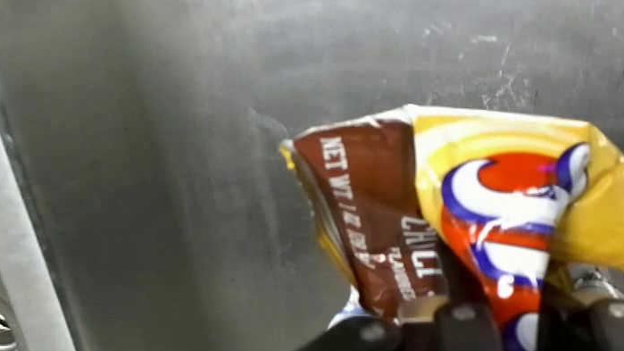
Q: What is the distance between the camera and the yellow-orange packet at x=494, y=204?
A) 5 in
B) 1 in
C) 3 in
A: A
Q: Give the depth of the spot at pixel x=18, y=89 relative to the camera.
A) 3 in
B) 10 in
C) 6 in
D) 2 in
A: B
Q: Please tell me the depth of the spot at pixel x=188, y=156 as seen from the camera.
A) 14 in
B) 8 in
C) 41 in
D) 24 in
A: A
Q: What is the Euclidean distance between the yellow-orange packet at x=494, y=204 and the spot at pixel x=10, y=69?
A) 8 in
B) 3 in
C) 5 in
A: A
